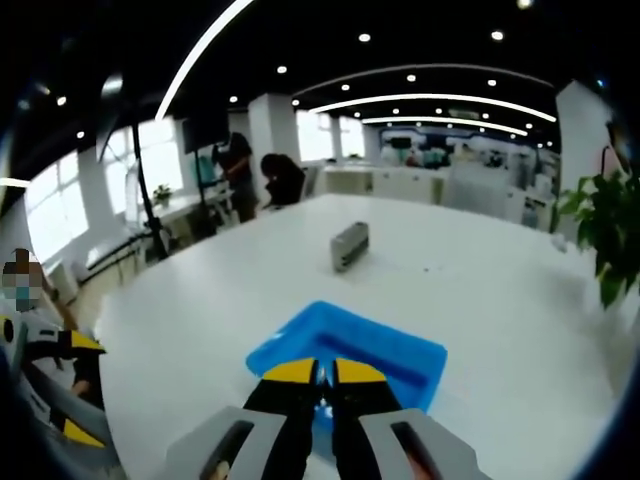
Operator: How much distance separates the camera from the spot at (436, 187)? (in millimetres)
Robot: approx. 2297 millimetres
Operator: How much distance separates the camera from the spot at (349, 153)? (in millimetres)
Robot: approx. 5445 millimetres
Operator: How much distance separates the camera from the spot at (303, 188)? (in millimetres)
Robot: approx. 1829 millimetres
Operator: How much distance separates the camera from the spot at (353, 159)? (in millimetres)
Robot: approx. 5257 millimetres
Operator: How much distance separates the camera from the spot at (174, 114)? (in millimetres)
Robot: approx. 2503 millimetres
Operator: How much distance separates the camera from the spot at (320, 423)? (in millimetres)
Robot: approx. 158 millimetres
